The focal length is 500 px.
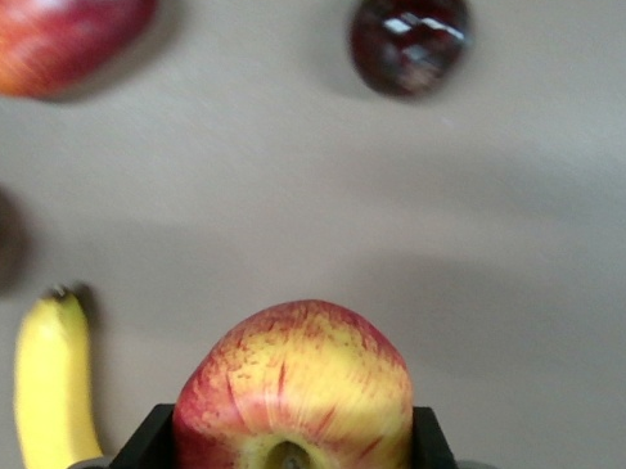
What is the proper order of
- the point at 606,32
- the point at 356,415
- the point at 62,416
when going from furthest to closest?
the point at 62,416 → the point at 606,32 → the point at 356,415

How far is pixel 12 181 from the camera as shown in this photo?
31.0cm

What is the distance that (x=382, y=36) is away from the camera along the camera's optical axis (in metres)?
0.236

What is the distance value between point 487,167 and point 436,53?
0.085 m

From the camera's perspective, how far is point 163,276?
1.037 feet

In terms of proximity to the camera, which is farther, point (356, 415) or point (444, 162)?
point (444, 162)

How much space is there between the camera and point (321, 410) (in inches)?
4.81

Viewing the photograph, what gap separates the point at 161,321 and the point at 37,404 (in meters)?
0.085

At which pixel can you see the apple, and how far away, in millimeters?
(292, 423), 123 millimeters

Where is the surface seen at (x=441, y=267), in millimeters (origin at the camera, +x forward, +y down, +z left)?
(303, 21, -79)

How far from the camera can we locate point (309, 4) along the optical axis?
0.281 m

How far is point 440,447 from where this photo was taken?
126mm

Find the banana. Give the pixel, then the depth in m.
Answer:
(52, 402), 0.298 m

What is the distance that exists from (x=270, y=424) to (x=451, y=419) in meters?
0.234

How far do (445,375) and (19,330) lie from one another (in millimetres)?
281

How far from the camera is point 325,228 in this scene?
0.304 m

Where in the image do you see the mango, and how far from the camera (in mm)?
[37, 10], 237 mm

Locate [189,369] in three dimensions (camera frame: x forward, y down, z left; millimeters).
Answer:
(327, 89, 81)

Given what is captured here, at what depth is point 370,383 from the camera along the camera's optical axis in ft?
0.421

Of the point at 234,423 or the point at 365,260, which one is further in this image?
the point at 365,260
